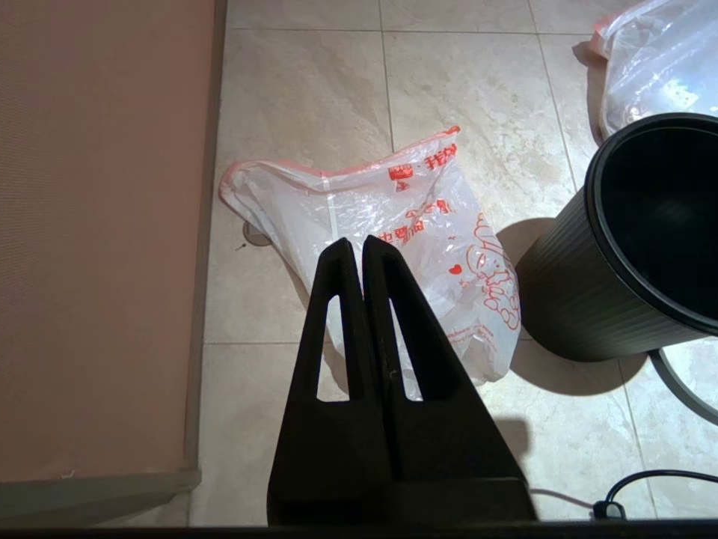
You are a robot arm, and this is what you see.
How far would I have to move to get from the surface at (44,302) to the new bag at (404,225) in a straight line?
0.530 m

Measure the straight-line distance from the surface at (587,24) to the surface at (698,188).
0.602 m

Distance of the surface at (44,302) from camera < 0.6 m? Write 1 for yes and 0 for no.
1

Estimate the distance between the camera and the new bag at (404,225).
0.736 m

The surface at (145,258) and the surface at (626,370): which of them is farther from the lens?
the surface at (626,370)

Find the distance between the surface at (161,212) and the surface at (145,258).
0.073 m

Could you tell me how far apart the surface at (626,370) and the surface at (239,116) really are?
0.738 m

